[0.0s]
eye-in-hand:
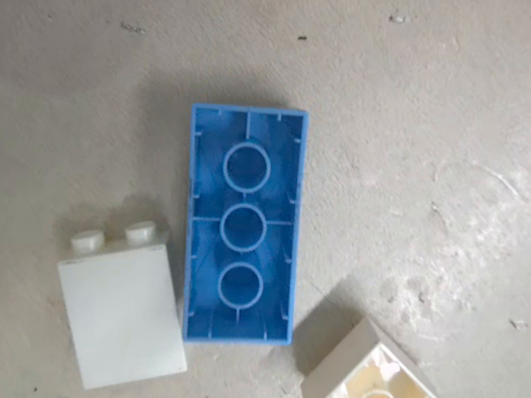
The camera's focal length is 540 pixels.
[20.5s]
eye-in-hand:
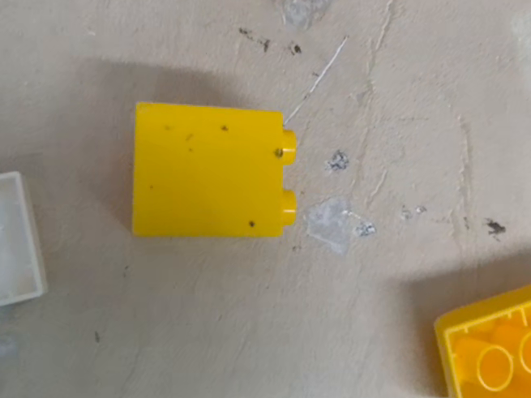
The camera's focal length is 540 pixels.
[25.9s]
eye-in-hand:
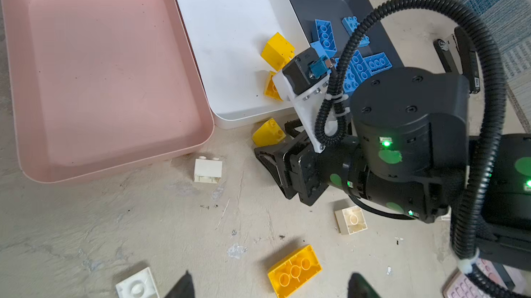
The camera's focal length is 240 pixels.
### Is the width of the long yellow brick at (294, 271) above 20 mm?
yes

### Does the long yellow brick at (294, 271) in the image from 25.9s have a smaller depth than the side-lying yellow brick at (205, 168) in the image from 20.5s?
no

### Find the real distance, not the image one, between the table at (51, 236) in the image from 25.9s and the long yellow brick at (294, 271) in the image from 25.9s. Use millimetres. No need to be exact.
261 mm

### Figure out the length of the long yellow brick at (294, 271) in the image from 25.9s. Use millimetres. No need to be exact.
64 mm

